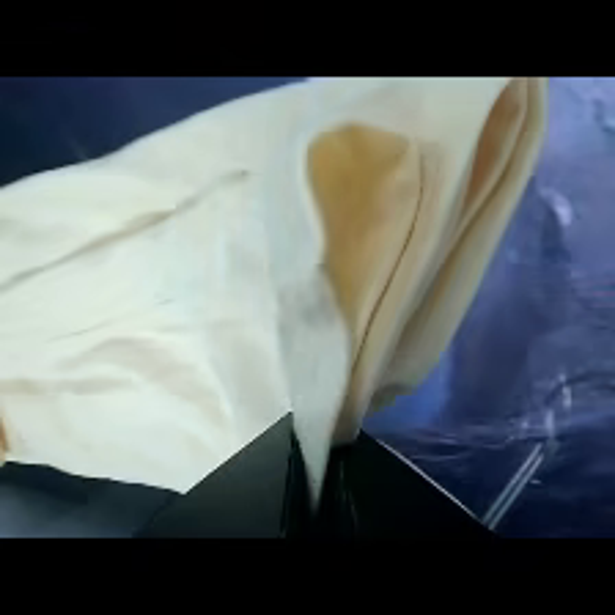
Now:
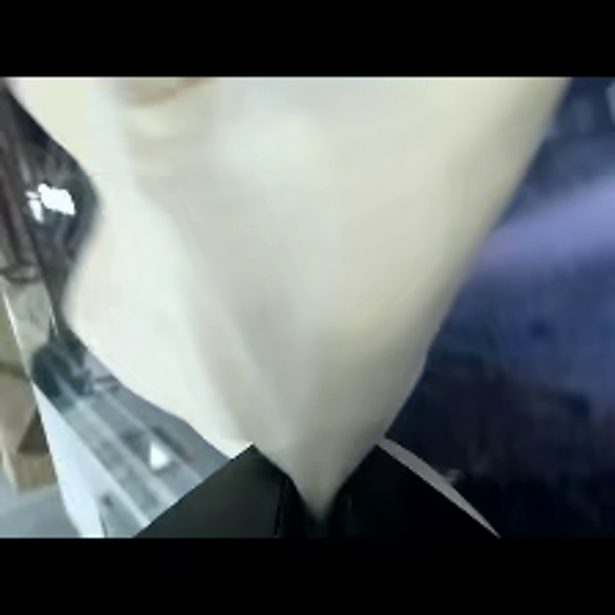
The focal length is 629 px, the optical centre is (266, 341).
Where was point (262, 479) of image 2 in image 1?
on the gripper
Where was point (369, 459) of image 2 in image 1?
on the gripper
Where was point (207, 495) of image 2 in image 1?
on the gripper
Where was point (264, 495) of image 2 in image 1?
on the gripper
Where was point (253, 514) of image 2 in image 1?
on the gripper
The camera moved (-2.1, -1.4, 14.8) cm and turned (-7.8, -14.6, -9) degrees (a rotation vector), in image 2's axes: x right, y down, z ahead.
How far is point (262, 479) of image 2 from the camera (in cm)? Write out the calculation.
Same point in image 1: it moves with the camera, so can't triangulate
Depth: about 12.5 cm
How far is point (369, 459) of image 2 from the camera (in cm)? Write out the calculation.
Same point in image 1: it moves with the camera, so can't triangulate
Depth: about 13.4 cm
